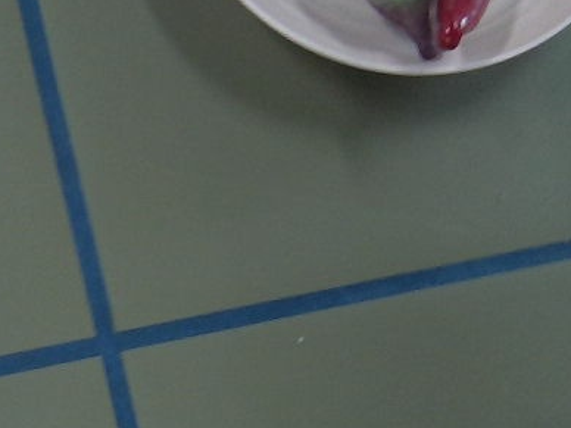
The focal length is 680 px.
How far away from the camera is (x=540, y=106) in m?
0.361

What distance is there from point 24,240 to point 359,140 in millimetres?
172

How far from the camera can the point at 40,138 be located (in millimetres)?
328

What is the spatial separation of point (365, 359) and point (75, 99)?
191 mm

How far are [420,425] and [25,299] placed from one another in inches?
8.00

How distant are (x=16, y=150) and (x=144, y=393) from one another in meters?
0.133

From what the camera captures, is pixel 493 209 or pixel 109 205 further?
pixel 493 209

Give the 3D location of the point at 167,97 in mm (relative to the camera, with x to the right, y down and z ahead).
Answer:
(-58, -57, 337)

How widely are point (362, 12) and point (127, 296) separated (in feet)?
0.587

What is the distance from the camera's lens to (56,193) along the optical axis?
0.326m

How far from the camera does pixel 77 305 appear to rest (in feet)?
1.058

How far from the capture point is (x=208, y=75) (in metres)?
0.341

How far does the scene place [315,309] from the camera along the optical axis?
1.106ft

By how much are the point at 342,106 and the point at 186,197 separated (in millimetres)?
89

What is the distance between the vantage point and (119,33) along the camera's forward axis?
33.7 centimetres

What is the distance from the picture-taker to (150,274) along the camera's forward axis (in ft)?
1.077

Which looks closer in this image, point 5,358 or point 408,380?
point 5,358

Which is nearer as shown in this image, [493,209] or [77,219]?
[77,219]

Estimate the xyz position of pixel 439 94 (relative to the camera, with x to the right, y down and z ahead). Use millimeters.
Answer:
(76, -59, 355)

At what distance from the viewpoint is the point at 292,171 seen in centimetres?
34.2

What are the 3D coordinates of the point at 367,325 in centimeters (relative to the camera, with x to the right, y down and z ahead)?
(4.0, 5.5, 34.0)
